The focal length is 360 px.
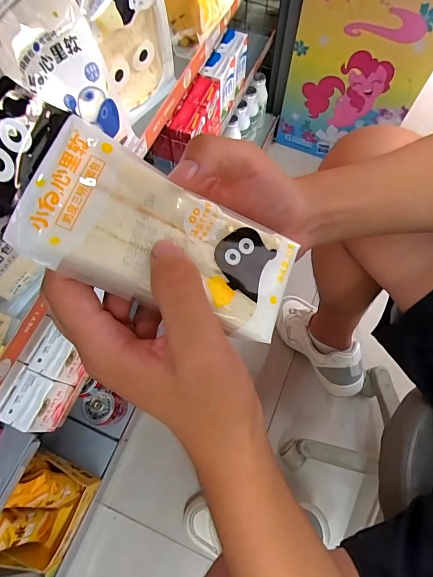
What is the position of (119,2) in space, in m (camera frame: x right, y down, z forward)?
(-0.099, -0.292, 0.363)

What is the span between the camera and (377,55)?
0.785m

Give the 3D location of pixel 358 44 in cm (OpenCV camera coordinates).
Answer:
(31.3, -53.9, 78.0)

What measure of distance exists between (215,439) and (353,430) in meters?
0.749

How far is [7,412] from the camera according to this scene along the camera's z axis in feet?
1.455

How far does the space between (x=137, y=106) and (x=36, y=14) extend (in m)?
0.185

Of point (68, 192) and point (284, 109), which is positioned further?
point (284, 109)

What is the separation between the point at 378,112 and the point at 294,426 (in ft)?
2.624

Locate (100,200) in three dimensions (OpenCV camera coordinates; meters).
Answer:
(-0.055, -0.042, 0.169)

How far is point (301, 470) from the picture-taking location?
78.3cm

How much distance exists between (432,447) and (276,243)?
0.409m

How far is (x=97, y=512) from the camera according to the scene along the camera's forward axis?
2.522ft

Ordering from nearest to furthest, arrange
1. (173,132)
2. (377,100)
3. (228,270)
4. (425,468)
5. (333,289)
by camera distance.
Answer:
(228,270), (425,468), (333,289), (173,132), (377,100)

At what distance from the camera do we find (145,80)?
18.01 inches

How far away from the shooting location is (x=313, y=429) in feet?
2.660

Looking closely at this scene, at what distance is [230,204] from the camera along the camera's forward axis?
22.7 cm

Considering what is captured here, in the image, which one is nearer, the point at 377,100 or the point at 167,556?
the point at 167,556

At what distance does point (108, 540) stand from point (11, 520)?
0.925 feet

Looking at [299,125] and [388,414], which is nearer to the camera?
[388,414]

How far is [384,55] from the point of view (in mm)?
777

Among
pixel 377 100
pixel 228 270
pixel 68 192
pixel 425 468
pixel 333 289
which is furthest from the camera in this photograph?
pixel 377 100

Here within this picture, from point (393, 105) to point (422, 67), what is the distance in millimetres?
108

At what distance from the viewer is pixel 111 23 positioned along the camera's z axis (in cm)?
36.0
